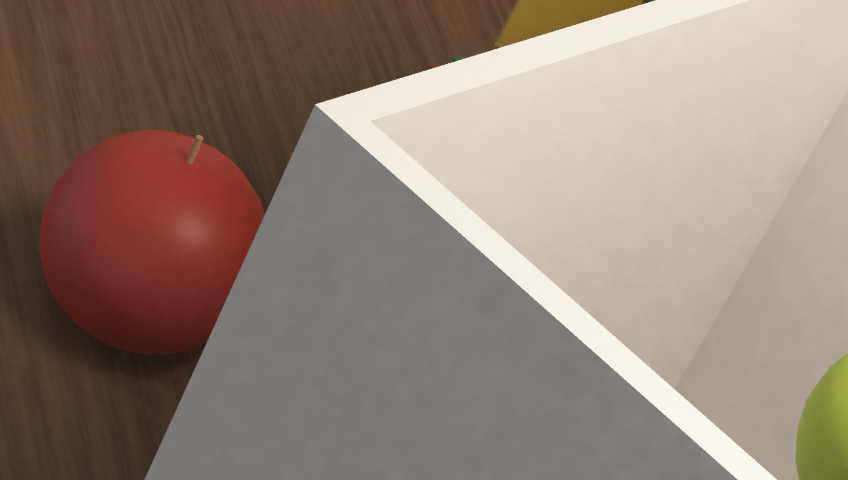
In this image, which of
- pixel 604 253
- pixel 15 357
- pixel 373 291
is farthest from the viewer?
pixel 15 357

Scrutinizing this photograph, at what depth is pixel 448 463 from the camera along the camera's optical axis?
714mm

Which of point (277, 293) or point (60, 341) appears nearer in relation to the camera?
point (277, 293)

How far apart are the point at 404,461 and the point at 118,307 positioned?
0.239 metres

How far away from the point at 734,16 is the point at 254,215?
0.627 feet

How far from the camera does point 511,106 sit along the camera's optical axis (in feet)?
2.536

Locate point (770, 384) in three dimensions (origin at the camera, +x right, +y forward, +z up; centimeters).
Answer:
(11.8, 100.6, -4.9)

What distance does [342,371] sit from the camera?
729 millimetres

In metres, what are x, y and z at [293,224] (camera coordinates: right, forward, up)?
(-0.032, 0.728, 0.004)

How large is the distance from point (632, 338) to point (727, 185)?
6.4 centimetres

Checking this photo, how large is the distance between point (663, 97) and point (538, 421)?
0.591 feet

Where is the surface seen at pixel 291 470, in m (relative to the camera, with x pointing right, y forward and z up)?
(-0.034, 0.748, -0.059)

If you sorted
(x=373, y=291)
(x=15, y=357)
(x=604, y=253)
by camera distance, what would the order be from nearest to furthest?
1. (x=373, y=291)
2. (x=604, y=253)
3. (x=15, y=357)

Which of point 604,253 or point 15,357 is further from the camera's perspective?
point 15,357

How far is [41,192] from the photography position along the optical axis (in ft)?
3.371

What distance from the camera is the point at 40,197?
1025 mm

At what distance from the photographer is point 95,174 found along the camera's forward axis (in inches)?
37.23

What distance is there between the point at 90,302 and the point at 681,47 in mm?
224

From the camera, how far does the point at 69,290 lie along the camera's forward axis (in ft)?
3.109

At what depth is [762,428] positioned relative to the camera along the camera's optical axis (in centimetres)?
101.3

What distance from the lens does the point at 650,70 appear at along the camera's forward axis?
826 millimetres

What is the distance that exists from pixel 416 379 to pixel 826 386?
0.188m
